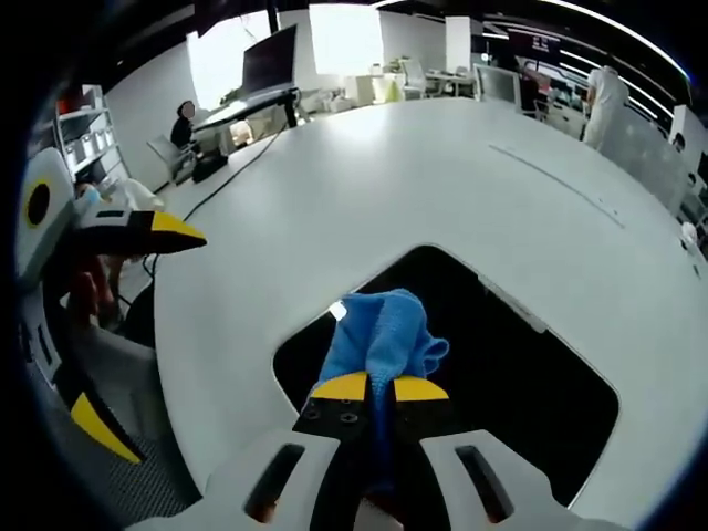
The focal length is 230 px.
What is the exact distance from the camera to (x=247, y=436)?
10.8 cm

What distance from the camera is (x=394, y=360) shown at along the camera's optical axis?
106 millimetres

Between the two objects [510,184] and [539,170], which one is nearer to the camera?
[510,184]

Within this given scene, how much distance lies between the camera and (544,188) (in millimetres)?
263

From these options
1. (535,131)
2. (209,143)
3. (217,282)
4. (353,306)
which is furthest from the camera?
(209,143)

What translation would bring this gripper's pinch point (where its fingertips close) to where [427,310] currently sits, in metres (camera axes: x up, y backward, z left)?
(0.029, -0.028, -0.028)

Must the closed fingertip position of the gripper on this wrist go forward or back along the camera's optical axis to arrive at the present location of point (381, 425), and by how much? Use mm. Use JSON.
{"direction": "back", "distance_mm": 48}

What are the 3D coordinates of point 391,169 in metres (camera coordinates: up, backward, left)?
(0.139, -0.299, -0.029)

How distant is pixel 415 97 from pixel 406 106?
120.33 inches

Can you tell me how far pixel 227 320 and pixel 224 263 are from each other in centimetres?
7.3

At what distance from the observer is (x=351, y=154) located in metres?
0.35

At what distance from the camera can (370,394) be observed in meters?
0.09

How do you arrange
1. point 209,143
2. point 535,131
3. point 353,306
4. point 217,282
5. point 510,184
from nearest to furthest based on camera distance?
1. point 353,306
2. point 217,282
3. point 510,184
4. point 535,131
5. point 209,143

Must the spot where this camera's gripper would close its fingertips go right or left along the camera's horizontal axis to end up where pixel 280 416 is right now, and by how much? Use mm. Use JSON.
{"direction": "left", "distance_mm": 68}

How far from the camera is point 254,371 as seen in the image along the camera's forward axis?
0.14 meters

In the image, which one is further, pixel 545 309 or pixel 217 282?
pixel 217 282

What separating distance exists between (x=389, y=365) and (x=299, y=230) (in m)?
0.17

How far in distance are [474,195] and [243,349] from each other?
0.28 m

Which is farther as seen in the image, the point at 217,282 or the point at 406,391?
the point at 217,282

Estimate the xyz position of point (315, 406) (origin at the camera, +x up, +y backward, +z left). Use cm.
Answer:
(-5.0, -7.4, 2.0)

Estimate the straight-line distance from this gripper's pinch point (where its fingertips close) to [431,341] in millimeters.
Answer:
29

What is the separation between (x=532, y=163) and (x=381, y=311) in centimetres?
41.0

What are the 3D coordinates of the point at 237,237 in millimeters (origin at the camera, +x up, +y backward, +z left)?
(39, -236, 152)

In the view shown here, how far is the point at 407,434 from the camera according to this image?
59 millimetres

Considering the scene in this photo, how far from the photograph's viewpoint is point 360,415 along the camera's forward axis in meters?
0.07

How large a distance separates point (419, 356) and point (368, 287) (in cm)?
7.2

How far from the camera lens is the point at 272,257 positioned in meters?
0.21
